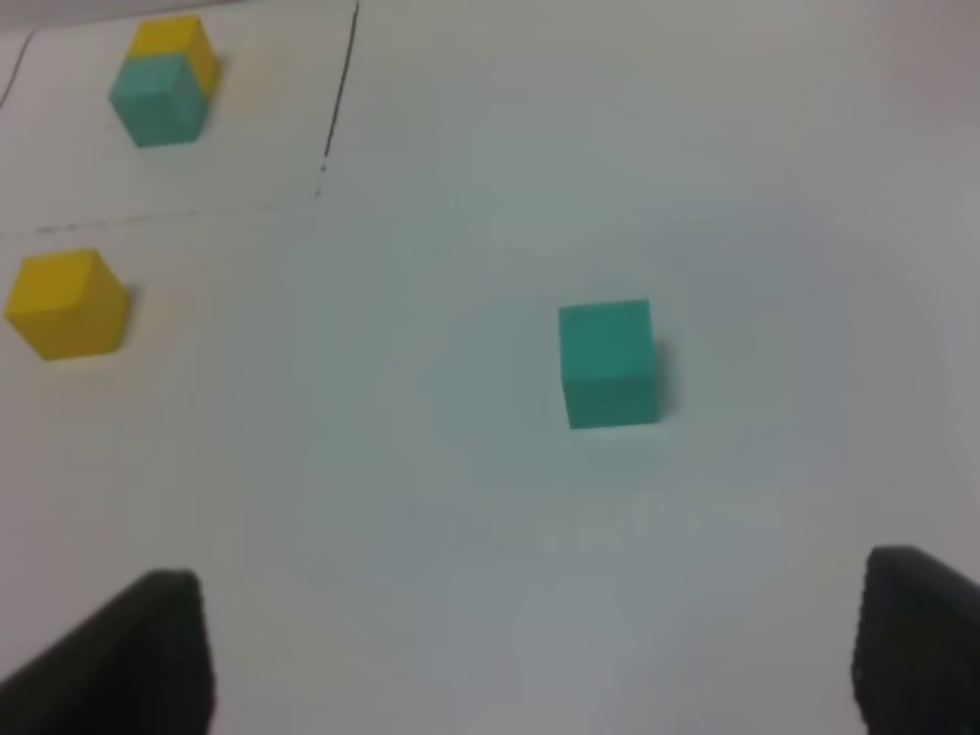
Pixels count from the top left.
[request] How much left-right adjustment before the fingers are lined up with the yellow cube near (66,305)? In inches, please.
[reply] Probably 7.9 inches left.
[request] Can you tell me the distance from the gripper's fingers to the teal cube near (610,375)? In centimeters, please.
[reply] Approximately 27.4 centimeters.
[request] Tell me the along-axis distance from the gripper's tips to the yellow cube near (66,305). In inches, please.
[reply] It's 13.5 inches.
